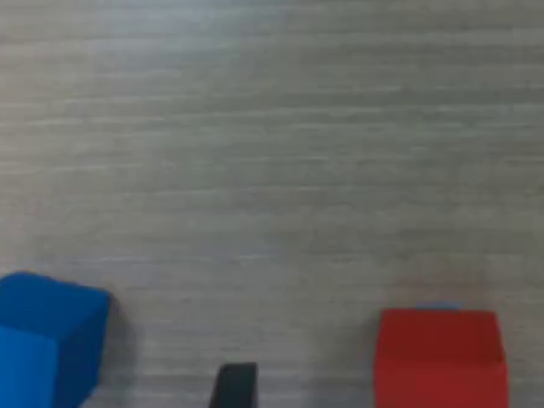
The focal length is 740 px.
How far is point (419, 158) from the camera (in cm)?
16.5
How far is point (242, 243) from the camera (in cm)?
17.4
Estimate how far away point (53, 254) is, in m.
0.182
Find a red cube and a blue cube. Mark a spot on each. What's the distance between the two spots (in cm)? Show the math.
Red cube: at (441, 358), depth ≈ 14.6 cm
Blue cube: at (26, 338), depth ≈ 15.6 cm
Difference across the image ≈ 8.4 cm
Depth difference = 15.6 - 14.6 = 1.0 cm
Distance = √(difference across the image² + depth difference²) = √(8.4² + 1.0²) = 8.5 cm
